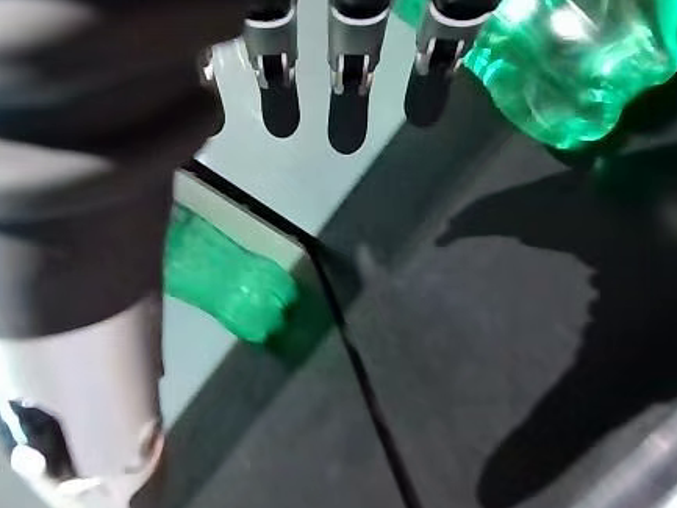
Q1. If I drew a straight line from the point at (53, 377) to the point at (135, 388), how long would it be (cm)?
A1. 1.5 cm

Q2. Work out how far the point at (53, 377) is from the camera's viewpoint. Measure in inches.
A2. 3.0 in

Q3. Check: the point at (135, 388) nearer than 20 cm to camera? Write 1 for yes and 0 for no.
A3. 1

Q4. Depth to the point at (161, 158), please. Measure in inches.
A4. 2.4 in

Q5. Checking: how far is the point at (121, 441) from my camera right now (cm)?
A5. 9.0 cm

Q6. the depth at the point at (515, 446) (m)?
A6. 0.189 m

